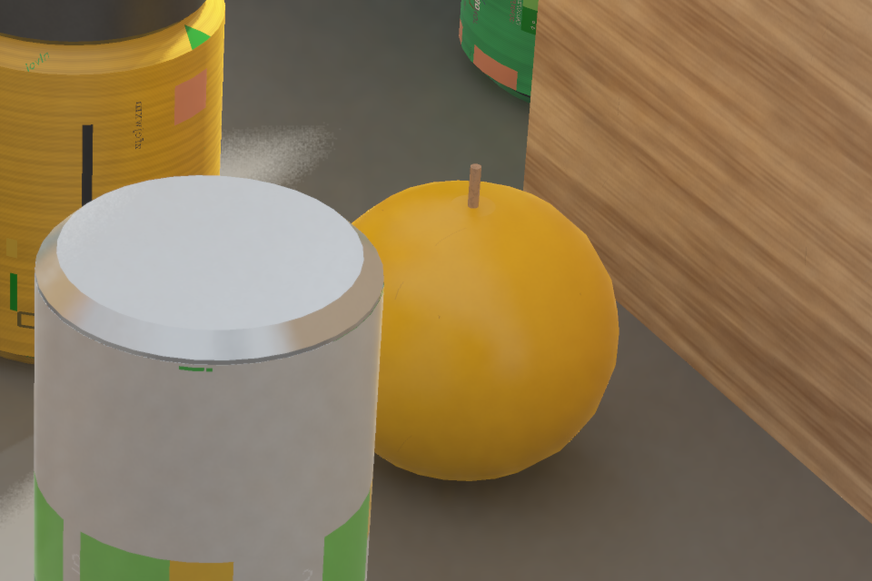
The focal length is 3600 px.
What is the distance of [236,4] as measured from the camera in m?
1.04

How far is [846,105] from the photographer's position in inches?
31.69

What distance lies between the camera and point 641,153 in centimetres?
88.6

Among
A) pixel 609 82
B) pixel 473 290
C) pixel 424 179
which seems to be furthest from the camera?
pixel 424 179

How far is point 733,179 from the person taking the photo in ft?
2.80

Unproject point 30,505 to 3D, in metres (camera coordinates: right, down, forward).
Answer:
(-0.092, 0.049, 0.819)

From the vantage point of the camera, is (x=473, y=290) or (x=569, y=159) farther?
(x=569, y=159)

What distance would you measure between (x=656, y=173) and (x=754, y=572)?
0.12 meters

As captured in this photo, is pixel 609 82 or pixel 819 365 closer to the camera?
pixel 819 365

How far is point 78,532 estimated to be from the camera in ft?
2.25

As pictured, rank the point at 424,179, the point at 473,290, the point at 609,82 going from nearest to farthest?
1. the point at 473,290
2. the point at 609,82
3. the point at 424,179

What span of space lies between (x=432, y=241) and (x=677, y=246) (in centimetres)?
9.6

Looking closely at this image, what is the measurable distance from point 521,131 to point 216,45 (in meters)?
0.16

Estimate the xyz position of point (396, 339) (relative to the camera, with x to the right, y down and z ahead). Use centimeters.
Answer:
(-0.9, 1.1, 80.1)

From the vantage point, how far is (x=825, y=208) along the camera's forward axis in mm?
821

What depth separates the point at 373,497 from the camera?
83.0 cm

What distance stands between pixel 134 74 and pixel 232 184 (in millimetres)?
132

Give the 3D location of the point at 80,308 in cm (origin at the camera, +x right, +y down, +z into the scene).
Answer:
(-6.5, 0.3, 66.3)

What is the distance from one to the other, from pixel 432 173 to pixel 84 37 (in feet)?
0.54

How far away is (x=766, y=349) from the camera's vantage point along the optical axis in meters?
0.86

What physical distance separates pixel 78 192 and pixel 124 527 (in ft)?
0.58

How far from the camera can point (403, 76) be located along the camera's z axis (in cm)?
101.1

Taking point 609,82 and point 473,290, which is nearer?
point 473,290
